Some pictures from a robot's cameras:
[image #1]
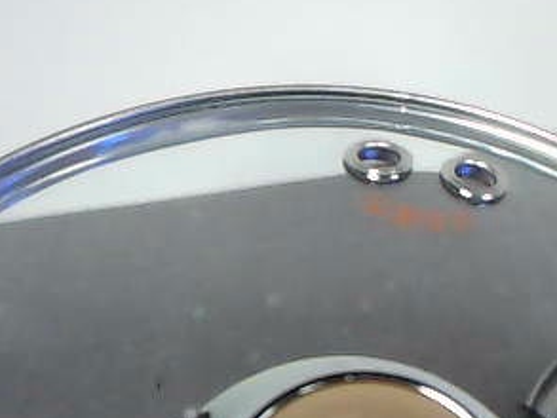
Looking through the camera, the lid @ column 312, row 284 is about 75 centimetres away.
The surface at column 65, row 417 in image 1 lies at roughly 67 centimetres from the camera.
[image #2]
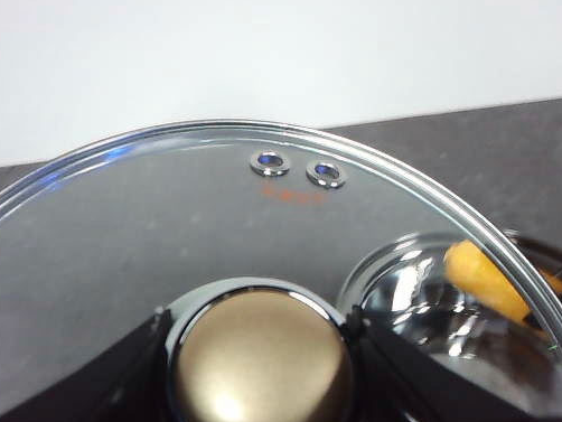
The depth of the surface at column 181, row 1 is 73 centimetres.
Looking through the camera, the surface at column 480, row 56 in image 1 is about 85 centimetres away.
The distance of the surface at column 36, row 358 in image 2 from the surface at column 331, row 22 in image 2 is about 73 centimetres.
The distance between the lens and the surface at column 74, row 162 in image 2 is 18 centimetres.
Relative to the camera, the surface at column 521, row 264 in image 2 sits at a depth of 19 centimetres.
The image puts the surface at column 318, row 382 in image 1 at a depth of 11 centimetres.
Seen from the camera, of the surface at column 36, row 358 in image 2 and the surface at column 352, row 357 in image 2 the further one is the surface at column 36, row 358 in image 2.
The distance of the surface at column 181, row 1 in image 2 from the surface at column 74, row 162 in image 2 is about 62 centimetres.
